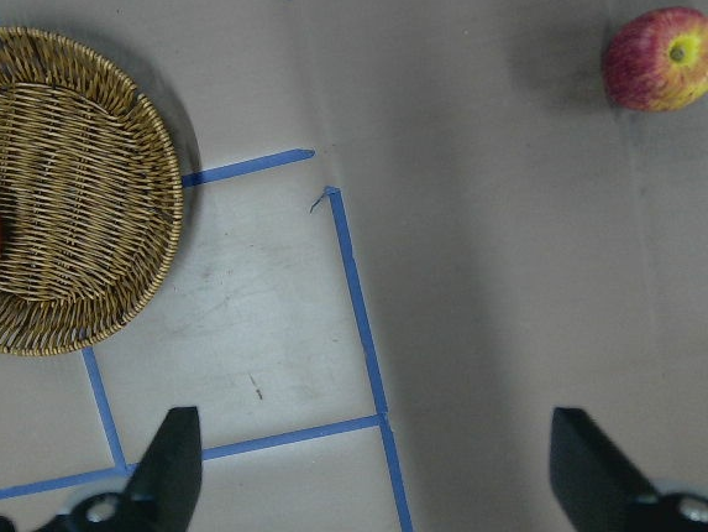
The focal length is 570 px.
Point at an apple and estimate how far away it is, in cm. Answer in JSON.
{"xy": [654, 64], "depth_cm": 39.2}
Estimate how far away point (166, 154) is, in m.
0.423
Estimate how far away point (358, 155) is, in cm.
45.8
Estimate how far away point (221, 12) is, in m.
0.445
